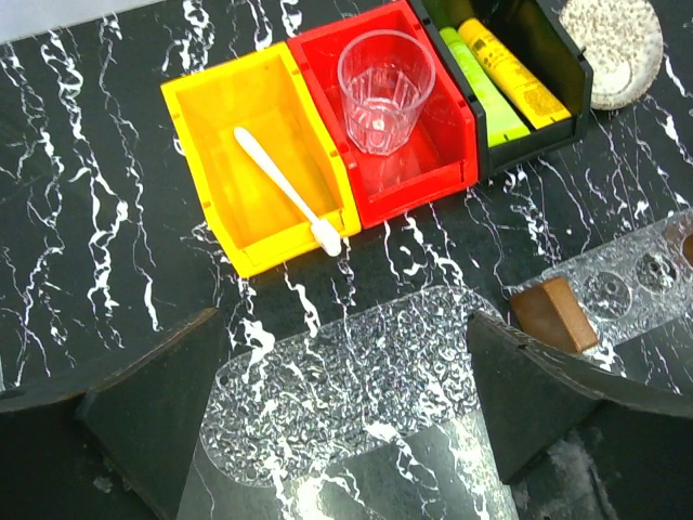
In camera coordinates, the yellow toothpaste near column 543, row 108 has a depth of 0.40 metres.
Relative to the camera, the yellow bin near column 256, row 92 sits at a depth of 0.42 metres.
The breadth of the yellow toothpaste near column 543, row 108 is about 0.03 metres.
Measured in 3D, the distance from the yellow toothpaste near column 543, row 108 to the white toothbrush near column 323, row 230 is 0.25 metres.
